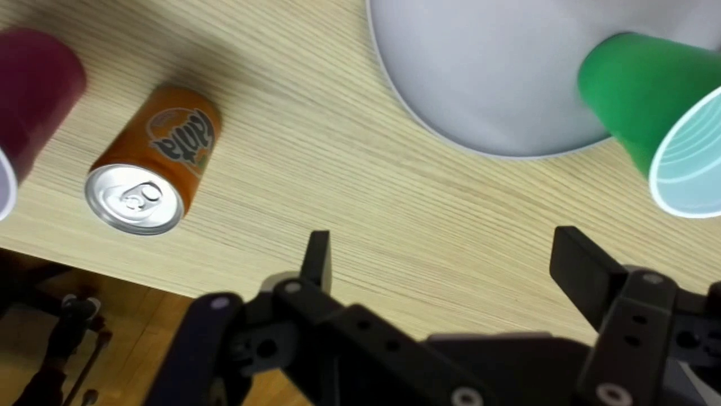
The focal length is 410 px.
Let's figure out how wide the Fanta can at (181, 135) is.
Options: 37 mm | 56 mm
56 mm
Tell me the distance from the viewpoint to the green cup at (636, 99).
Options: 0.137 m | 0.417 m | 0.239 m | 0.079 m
0.239 m
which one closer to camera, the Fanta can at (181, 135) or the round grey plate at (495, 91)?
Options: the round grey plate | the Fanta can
the Fanta can
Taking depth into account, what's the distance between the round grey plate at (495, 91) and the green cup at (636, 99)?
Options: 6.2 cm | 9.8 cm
9.8 cm
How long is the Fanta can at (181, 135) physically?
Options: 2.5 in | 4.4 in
4.4 in
